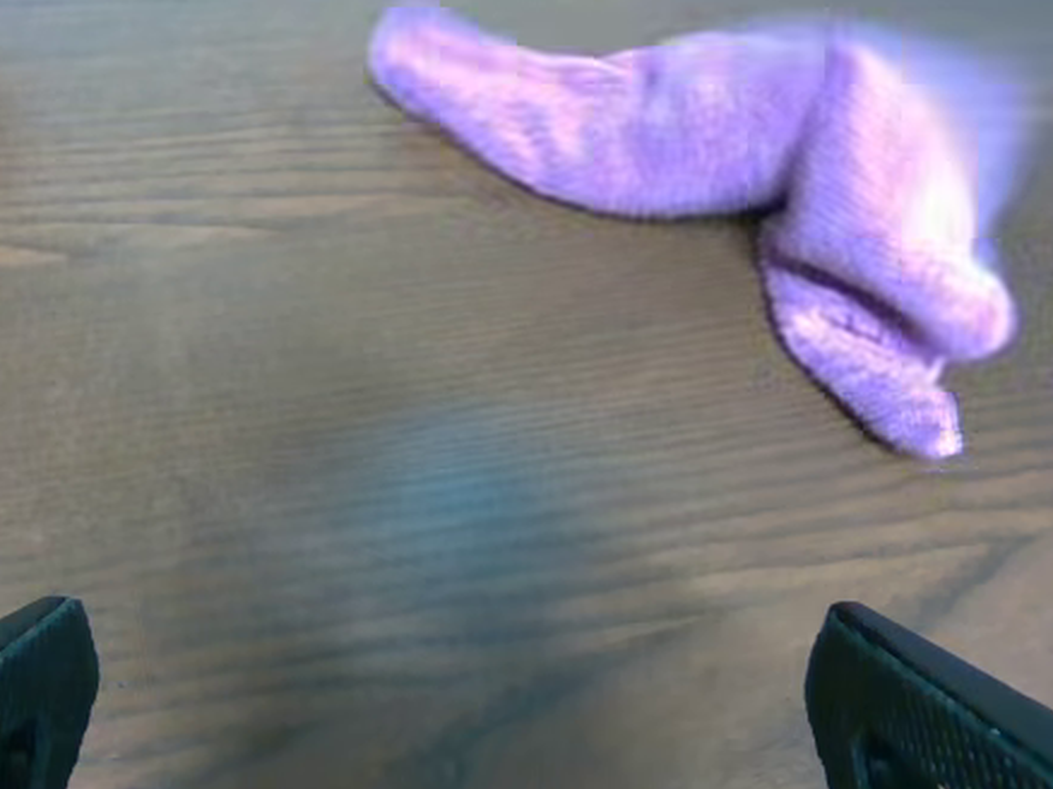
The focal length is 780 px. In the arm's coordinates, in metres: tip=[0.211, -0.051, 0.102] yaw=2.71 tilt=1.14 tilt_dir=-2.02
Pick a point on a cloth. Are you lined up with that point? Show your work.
Cloth: pixel (763, 114)
Where the gripper would land if lowered straight down: below the image
Offset right in the image ≈ 0.122 m
Offset up in the image ≈ 0.225 m
Image right, in the arm's axes = (cos(yaw), sin(yaw)) = (cos(2.71), sin(2.71)) = (-0.908, 0.418)
Image up, in the arm's axes = (-sin(yaw), cos(yaw)) = (-0.418, -0.908)
Move = offset right · image right + offset up · image up = 0.122 · (-0.908, 0.418) + 0.225 · (-0.418, -0.908) = (-0.205, -0.153) m
Goal = tip + move = (0.211, -0.051) + (-0.205, -0.153) = (0.006, -0.204) m
Length of the move = √((-0.205)² + (-0.153)²) = 0.256 m
Lined up (within 0.02 m)? 0.256 ≥ 0.02, so no
